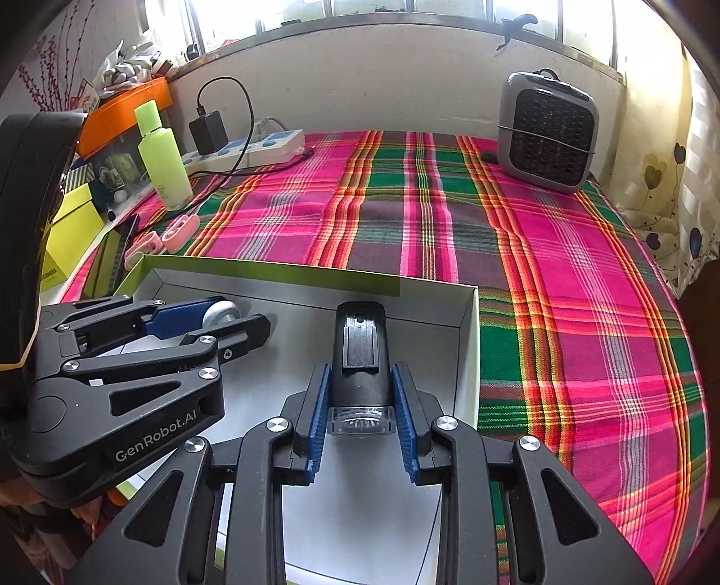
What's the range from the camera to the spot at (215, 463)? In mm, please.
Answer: approximately 63 millimeters
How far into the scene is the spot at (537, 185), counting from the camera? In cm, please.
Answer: approximately 25.3 centimeters
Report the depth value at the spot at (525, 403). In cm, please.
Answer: approximately 11.8 centimeters
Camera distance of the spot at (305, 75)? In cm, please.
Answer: approximately 37.7 centimeters
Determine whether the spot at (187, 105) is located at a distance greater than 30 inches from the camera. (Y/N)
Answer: N
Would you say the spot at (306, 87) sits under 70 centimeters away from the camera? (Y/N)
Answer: Y
